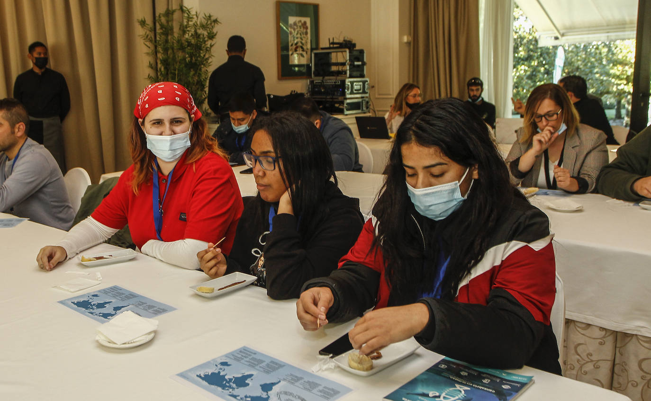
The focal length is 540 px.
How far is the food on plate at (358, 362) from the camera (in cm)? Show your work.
Opposite edges: (347, 356), (372, 368)
True size ≈ 5.5 cm
Size in pixels = √((372 − 347)² + (368 − 356)²) = 28 px
Depth = focal length × true size / size in pixels = 540 × 5.5 / 28 = 106.1 cm
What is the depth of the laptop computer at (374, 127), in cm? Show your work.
Opposite edges: (357, 127), (387, 127)
True size ≈ 32.3 cm
Size in pixels = 387 − 357 = 30 px
Depth = focal length × true size / size in pixels = 540 × 32.3 / 30 = 581.4 cm
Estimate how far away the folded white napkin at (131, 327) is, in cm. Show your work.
Opposite edges: (98, 339), (155, 320)
True size ≈ 14.1 cm
Size in pixels = √((155 − 98)² + (339 − 320)²) = 60 px
Depth = focal length × true size / size in pixels = 540 × 14.1 / 60 = 126.9 cm
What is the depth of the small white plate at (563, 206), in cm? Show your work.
Opposite edges: (545, 205), (582, 205)
True size ≈ 16.9 cm
Size in pixels = 582 − 545 = 37 px
Depth = focal length × true size / size in pixels = 540 × 16.9 / 37 = 246.6 cm
